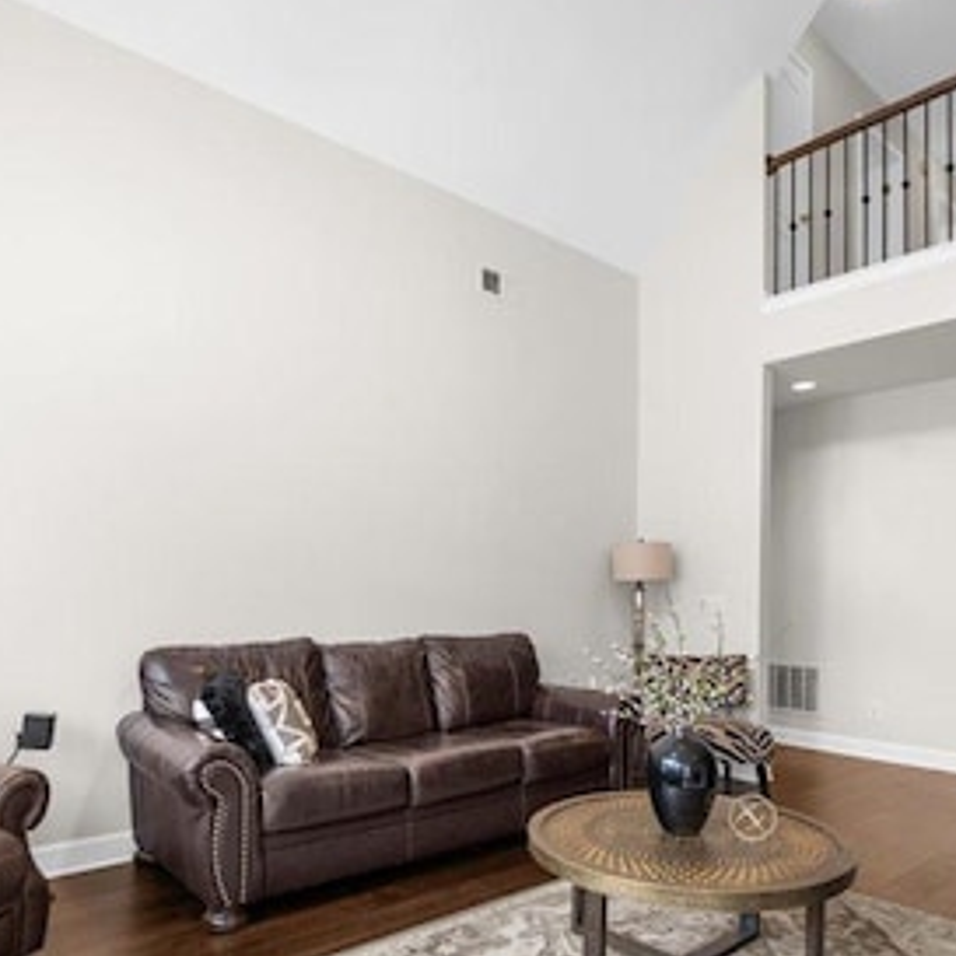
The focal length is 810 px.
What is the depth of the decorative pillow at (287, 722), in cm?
329.1
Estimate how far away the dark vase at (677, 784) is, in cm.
230.7
